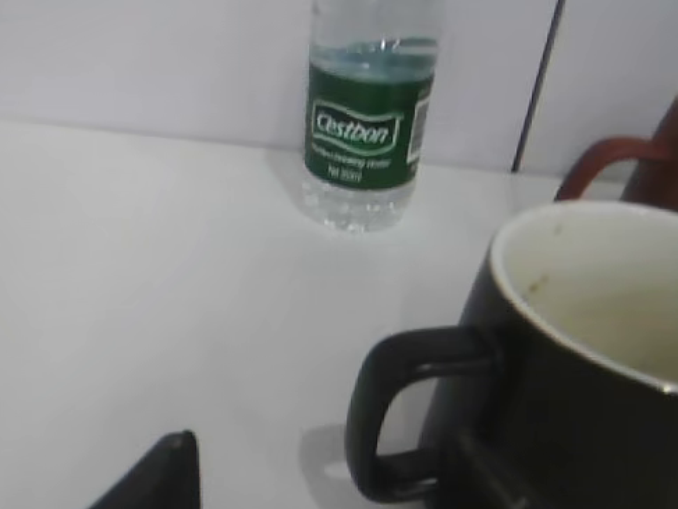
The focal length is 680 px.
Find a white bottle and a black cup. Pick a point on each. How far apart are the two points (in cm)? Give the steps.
White bottle: at (375, 34), depth ~ 29.6 cm
Black cup: at (590, 363), depth ~ 14.9 cm
Gap across the image ~ 13.1 cm
Depth gap = 29.6 - 14.9 = 14.7 cm
Straight-line distance = sqrt(gap across the image**2 + depth gap**2) = sqrt(13.1**2 + 14.7**2) = 19.7 cm
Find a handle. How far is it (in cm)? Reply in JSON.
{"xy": [405, 359], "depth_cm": 16.6}
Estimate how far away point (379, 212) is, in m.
0.34
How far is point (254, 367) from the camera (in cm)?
26.1
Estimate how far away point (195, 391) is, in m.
0.25
